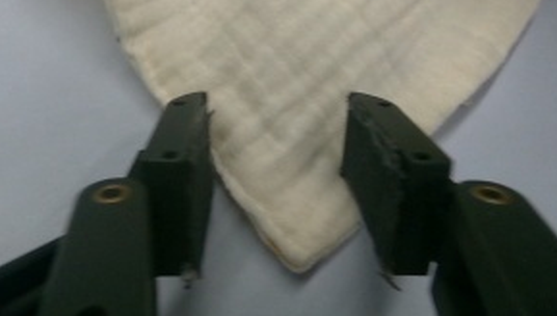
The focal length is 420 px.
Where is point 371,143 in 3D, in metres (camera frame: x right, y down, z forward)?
(0.018, -0.003, 0.082)

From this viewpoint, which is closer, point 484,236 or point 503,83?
point 484,236

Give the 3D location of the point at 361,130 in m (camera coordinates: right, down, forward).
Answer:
(0.017, -0.006, 0.087)

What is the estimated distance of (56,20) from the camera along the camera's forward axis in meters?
0.128

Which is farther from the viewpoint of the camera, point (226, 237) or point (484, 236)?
point (226, 237)

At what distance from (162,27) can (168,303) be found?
7.0 centimetres

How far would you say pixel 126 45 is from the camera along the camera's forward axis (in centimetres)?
10.7

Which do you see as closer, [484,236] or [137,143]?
[484,236]

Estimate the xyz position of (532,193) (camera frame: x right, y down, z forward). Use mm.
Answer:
(68, 9, 117)

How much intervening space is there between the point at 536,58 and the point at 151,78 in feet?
0.394

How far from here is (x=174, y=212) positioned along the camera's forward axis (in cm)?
7.2

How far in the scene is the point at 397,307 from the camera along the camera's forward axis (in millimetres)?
100

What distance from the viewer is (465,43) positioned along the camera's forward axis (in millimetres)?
123

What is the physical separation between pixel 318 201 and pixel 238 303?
0.030 metres

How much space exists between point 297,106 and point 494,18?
7.4cm

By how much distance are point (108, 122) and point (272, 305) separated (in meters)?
0.066

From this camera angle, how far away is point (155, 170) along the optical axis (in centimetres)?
7.1

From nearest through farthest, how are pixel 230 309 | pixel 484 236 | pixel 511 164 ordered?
pixel 484 236 < pixel 230 309 < pixel 511 164

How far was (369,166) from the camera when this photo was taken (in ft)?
0.274

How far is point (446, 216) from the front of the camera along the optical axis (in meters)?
0.072

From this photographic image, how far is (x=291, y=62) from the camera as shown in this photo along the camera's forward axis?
10.6cm

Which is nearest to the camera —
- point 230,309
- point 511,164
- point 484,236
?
point 484,236

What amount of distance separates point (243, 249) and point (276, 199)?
1.7 centimetres
